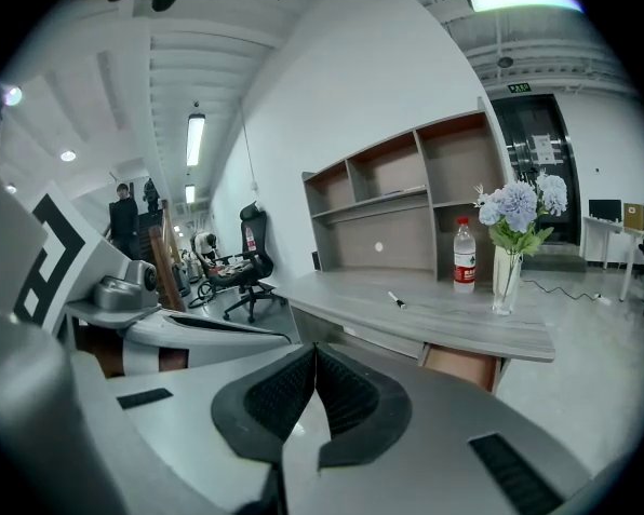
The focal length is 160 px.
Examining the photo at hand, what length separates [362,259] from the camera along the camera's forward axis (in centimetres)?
91.2

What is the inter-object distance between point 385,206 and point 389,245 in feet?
0.624

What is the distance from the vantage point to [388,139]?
51.4 centimetres

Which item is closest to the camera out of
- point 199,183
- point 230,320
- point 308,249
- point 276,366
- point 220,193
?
point 276,366

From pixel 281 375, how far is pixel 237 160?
2.565 metres

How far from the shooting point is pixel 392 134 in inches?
23.97

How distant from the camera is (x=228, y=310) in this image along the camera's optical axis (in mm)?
1505

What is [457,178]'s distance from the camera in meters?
0.483

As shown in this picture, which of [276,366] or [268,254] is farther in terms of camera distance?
[268,254]

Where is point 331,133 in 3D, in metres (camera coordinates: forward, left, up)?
(0.836, -0.060, 0.736)

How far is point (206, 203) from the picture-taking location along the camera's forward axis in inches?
146.70

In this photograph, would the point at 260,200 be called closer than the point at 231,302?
Yes

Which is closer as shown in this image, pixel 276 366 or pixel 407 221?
pixel 276 366

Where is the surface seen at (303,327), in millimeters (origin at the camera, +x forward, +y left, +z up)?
(840, 101, -384)

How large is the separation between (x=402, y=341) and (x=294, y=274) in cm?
126.3

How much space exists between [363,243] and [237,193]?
84.17 inches

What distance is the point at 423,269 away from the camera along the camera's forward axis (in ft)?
2.223

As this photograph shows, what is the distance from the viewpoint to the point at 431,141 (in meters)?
0.502

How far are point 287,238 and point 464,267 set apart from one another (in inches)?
51.51

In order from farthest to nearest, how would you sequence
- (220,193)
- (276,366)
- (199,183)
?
(199,183) → (220,193) → (276,366)

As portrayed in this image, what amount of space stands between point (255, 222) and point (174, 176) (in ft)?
9.553

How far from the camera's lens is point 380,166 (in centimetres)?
69.1

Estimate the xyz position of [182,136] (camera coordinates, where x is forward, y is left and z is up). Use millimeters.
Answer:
(1664, 2105, 1883)
